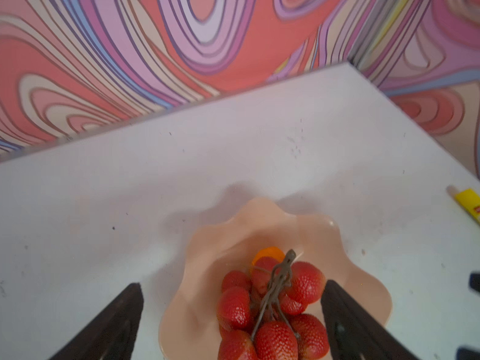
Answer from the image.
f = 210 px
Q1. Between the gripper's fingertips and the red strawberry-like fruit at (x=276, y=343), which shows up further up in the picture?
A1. the gripper's fingertips

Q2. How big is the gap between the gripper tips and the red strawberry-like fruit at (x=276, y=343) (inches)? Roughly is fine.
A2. around 5 inches

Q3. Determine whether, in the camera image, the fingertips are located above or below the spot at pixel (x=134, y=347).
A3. above

